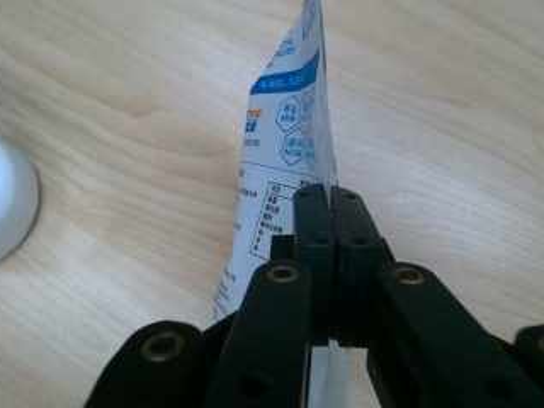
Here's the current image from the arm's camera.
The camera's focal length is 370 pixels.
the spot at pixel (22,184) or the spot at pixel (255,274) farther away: The spot at pixel (22,184)
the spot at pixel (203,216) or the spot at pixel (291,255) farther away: The spot at pixel (203,216)
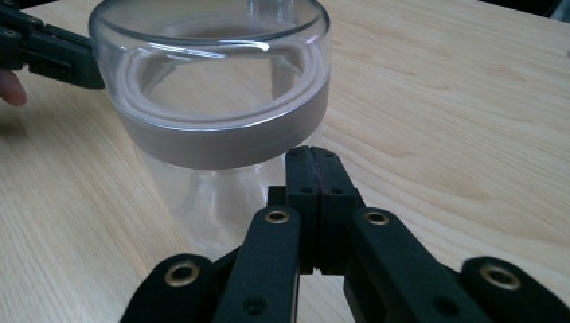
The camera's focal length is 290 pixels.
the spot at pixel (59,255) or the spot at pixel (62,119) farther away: The spot at pixel (62,119)
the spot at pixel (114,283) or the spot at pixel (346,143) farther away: The spot at pixel (346,143)
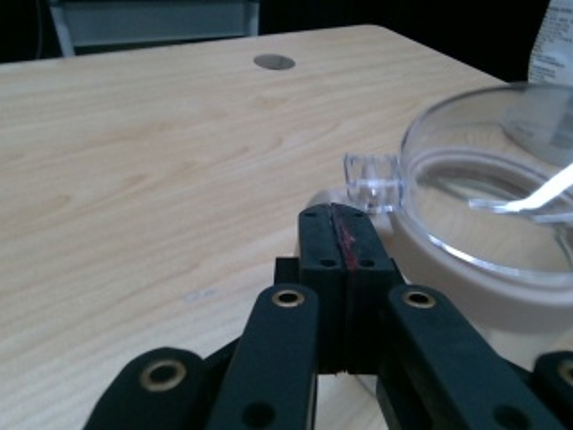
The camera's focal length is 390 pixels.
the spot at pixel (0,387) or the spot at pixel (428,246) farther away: The spot at pixel (0,387)
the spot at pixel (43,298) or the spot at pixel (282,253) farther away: The spot at pixel (282,253)
